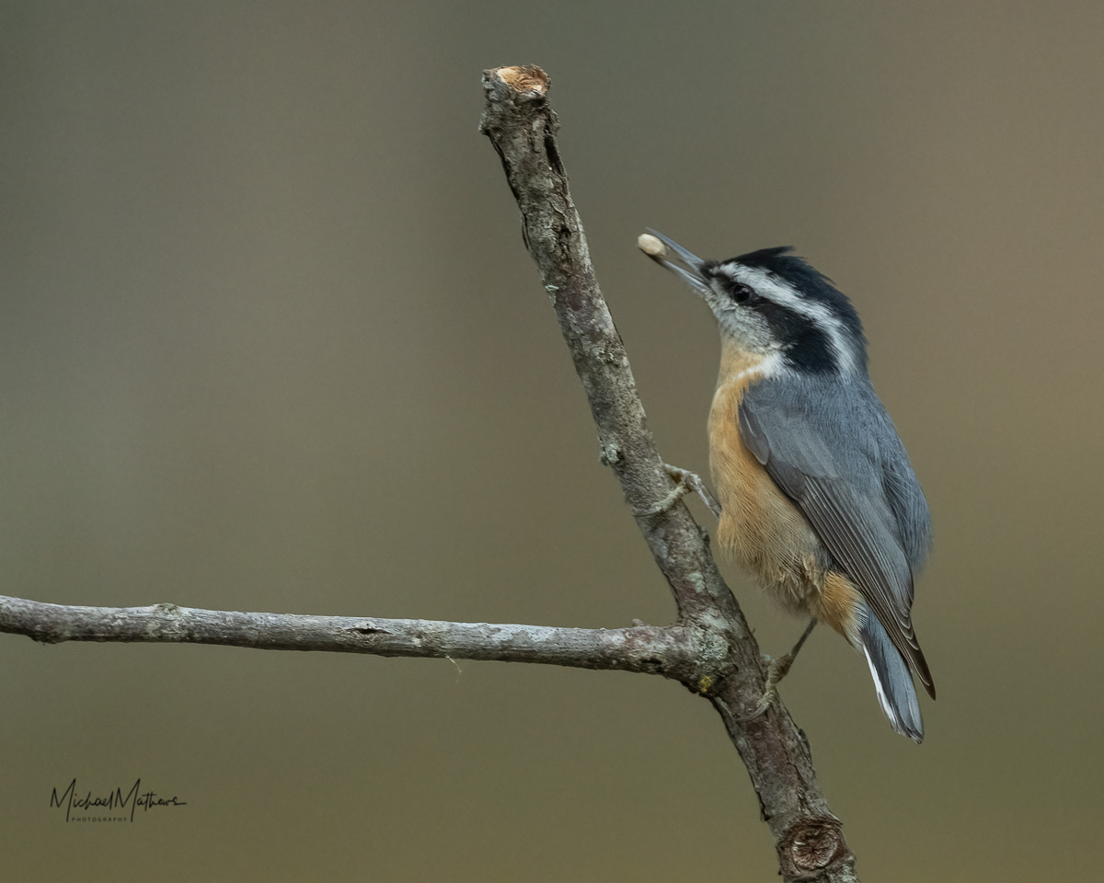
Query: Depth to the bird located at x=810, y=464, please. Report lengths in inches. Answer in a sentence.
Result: The bird located at x=810, y=464 appears at a camera distance of 10.8 inches.
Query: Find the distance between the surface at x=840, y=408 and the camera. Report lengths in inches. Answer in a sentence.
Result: From the viewpoint of this photo, the surface at x=840, y=408 is 11.0 inches away.
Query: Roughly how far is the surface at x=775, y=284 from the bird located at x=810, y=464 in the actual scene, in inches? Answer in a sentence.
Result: The actual distance between the surface at x=775, y=284 and the bird located at x=810, y=464 is close to 1.4 inches.
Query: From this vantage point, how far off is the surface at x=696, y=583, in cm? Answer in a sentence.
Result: The estimated depth of the surface at x=696, y=583 from the camera is 26.0 centimetres.
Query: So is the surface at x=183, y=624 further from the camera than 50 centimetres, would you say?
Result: no
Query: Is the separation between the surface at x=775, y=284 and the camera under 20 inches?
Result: yes
